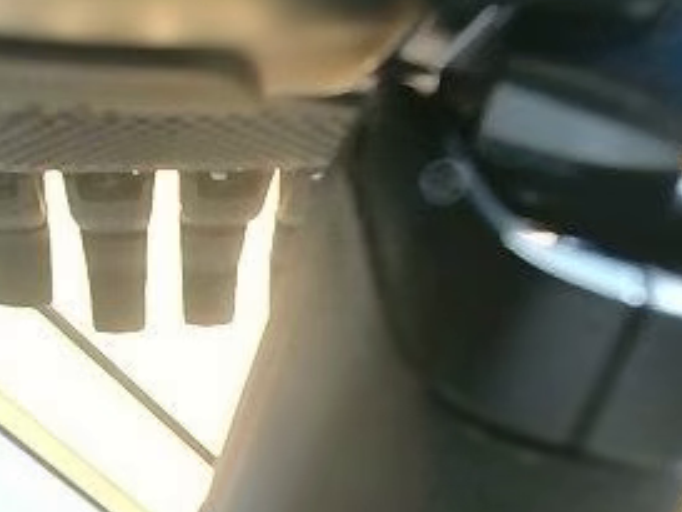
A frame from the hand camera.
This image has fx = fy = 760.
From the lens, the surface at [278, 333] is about 6.7 centimeters away.
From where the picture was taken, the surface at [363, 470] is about 6.1 centimeters away.
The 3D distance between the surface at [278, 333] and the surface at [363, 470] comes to 1.5 centimeters.
